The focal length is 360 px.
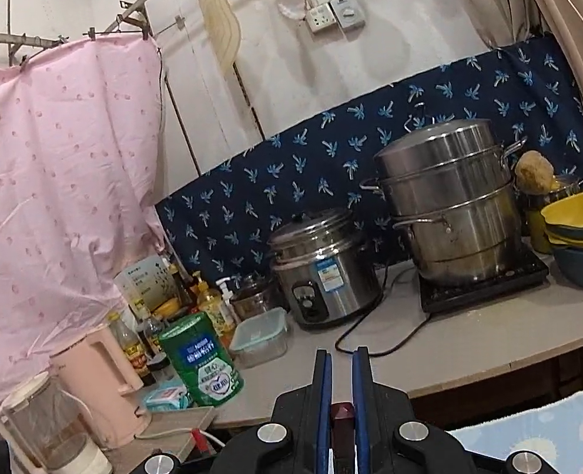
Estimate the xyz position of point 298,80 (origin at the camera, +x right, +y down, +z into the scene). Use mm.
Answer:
(11, -520, 1139)

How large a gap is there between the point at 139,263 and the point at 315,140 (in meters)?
0.71

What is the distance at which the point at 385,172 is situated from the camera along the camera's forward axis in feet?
2.41

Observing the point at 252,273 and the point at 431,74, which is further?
the point at 252,273

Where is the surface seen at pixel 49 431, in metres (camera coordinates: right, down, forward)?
(-0.586, 0.420, 0.618)

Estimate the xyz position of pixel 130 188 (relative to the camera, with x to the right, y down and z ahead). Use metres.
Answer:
(-0.543, -0.169, 1.137)

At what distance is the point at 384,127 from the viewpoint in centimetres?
98.5

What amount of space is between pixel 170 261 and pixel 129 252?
18.6 centimetres

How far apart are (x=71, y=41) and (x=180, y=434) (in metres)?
1.24

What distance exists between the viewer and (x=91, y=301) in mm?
935

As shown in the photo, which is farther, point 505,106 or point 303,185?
point 303,185

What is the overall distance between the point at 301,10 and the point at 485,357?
3.109 feet

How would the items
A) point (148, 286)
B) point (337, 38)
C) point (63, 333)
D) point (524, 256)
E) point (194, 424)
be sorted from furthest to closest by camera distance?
point (148, 286) → point (337, 38) → point (63, 333) → point (524, 256) → point (194, 424)

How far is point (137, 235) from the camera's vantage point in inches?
46.70

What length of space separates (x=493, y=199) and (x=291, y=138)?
24.96 inches

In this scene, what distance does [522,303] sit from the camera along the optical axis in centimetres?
59.6

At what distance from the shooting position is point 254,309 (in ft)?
3.54

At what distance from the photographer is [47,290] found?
783 mm

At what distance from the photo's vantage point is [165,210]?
50.70 inches

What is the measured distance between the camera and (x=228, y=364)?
0.75m

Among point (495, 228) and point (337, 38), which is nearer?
point (495, 228)

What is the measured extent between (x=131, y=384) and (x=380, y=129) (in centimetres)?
90.2

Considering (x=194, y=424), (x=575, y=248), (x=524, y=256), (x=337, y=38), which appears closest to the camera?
(x=575, y=248)
